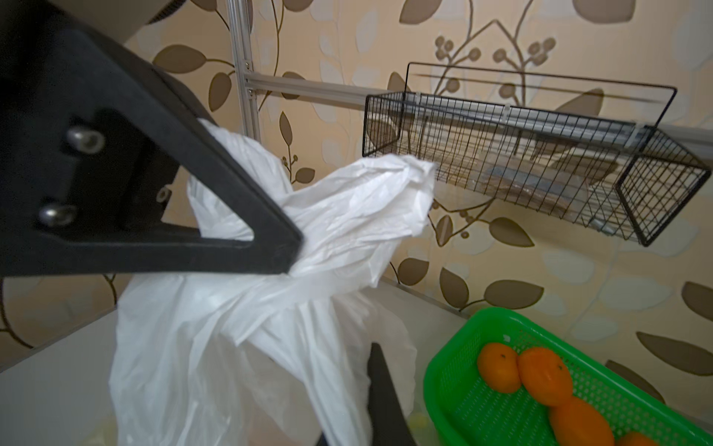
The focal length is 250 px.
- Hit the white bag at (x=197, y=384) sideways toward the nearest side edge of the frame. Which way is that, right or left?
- left
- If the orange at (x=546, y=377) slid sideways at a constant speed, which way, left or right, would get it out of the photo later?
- left
